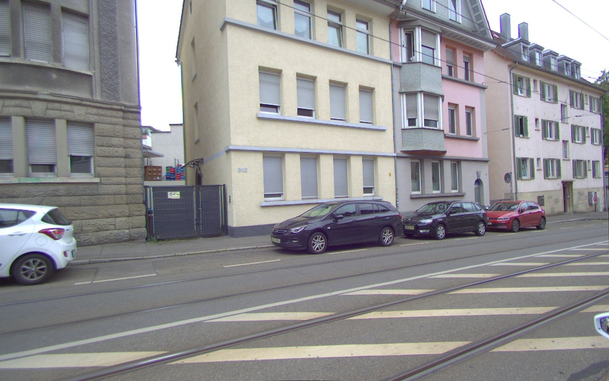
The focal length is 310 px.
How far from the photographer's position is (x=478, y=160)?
20059 millimetres

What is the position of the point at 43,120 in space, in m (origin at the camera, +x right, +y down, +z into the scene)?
(-7.61, -2.00, 9.03)

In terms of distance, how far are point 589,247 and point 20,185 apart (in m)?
16.1

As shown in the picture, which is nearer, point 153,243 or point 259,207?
point 153,243

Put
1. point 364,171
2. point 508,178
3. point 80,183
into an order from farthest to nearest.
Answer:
point 508,178
point 364,171
point 80,183

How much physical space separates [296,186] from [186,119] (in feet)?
30.9

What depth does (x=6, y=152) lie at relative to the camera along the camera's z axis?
8.66 m

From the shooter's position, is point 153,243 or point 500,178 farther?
point 500,178

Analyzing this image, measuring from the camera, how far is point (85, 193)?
9513 mm

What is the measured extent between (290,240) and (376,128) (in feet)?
29.2

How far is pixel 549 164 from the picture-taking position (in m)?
25.3

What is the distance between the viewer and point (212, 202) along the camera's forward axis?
1195 cm

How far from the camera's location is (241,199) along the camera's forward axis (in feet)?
38.8

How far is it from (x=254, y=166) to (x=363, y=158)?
5778 millimetres

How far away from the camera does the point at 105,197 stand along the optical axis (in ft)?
32.2

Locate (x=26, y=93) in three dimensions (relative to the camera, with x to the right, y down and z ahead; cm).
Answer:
(-773, -263, 862)

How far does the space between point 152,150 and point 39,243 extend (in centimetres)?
2557

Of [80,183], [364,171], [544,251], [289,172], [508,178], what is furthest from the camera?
[508,178]

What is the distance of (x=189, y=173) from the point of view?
1831cm

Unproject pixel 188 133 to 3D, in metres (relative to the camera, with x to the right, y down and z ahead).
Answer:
(-6.89, -3.32, 18.19)

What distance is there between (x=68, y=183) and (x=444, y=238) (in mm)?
12334

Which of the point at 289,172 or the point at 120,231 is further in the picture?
the point at 289,172

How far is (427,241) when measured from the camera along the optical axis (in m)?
10.5
